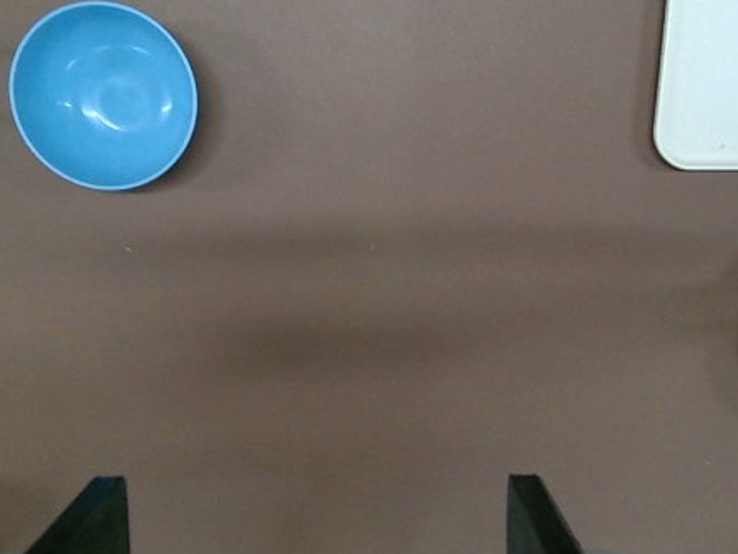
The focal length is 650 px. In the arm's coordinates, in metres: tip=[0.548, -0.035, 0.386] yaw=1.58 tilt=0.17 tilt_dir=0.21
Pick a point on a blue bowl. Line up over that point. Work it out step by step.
Blue bowl: pixel (101, 85)
Spot straight below the gripper: (331, 205)
Error right in the picture ≈ -0.175 m
Error up in the picture ≈ 0.103 m
Picture right, in the arm's axes = (cos(yaw), sin(yaw)) = (cos(1.58), sin(1.58)) = (-0.009, 1.000)
Picture up, in the arm's axes = (-sin(yaw), cos(yaw)) = (-1.000, -0.009)
Move = error right · picture right + error up · picture up = -0.175 · (-0.009, 1.000) + 0.103 · (-1.000, -0.009) = (-0.101, -0.176) m
New position = tip + move = (0.548, -0.035) + (-0.101, -0.176) = (0.447, -0.211) m
Distance to move = √((-0.101)² + (-0.176)²) = 0.203 m
Lined up before the move (within 0.02 m)? 0.203 ≥ 0.02, so no
